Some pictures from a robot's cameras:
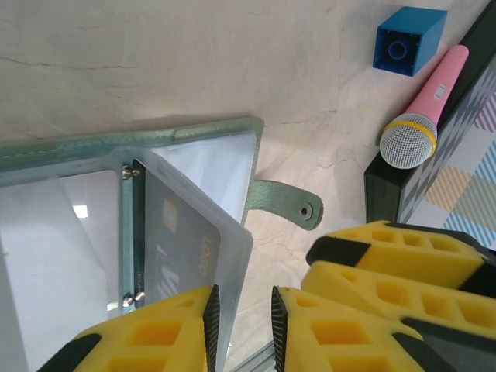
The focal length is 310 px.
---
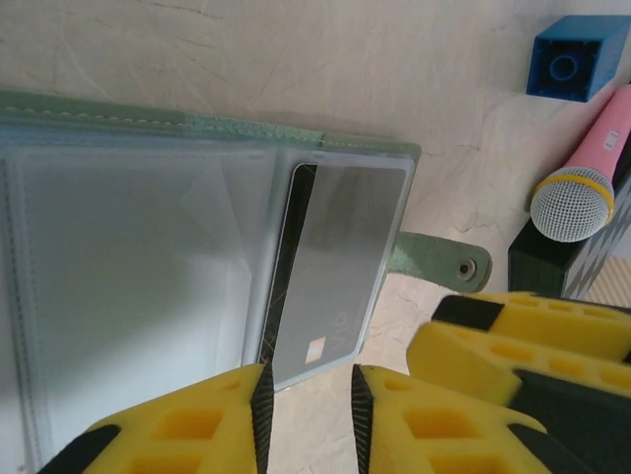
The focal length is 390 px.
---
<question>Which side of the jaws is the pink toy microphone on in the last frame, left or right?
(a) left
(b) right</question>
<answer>(b)</answer>
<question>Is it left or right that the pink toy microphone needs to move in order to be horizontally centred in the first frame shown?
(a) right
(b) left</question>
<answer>(b)</answer>
